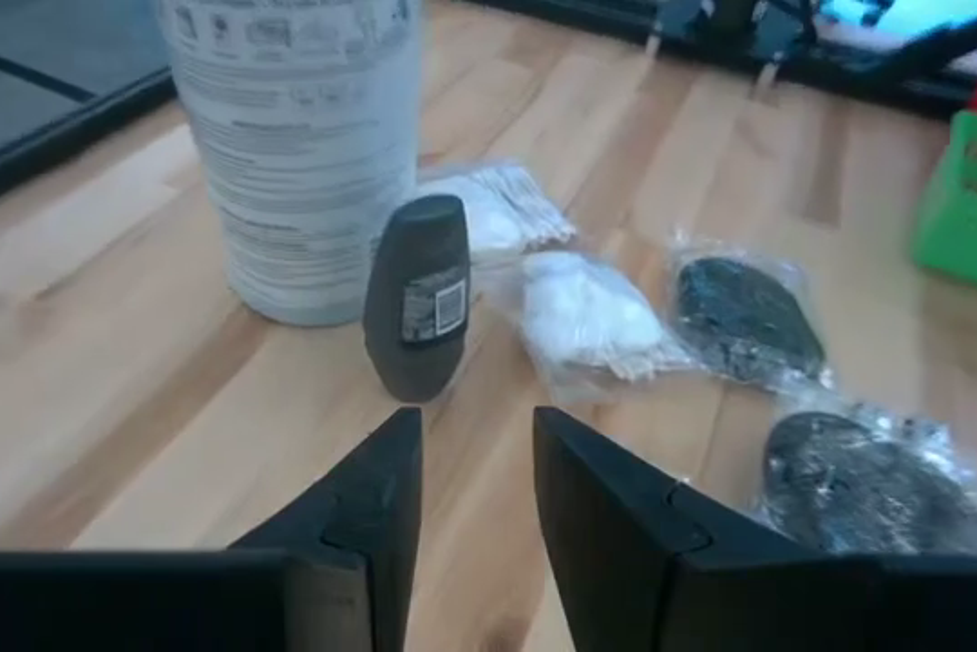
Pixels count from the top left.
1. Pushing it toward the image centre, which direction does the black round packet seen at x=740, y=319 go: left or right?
left
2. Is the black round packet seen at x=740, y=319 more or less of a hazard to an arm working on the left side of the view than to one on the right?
less
